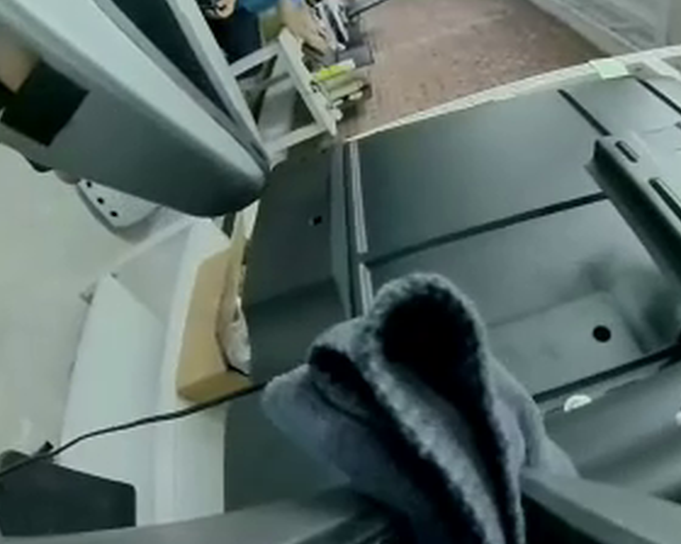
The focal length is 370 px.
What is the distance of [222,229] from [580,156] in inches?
37.65

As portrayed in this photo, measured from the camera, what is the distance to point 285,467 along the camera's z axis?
0.238m

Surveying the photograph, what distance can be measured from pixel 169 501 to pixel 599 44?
9.962 ft

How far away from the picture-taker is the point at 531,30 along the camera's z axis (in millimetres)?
2363

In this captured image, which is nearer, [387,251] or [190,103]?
[190,103]

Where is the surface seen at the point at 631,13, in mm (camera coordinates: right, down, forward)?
(1865, -1951, 1751)

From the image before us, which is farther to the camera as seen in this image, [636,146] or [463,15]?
[463,15]

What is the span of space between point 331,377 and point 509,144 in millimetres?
420

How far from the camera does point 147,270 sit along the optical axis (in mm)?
1206

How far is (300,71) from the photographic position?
6.356 ft

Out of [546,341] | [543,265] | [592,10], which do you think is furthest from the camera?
[592,10]

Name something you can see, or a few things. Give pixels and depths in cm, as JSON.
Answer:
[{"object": "cloth", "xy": [417, 409], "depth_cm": 6.9}]

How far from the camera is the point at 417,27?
3.129 m

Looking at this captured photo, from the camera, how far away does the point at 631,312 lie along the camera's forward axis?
21.6 centimetres

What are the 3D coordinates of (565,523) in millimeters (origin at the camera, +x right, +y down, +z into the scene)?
(43, 54, 57)

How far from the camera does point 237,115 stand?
124 mm

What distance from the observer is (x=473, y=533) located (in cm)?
6.1

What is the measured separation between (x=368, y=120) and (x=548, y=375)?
237.1cm
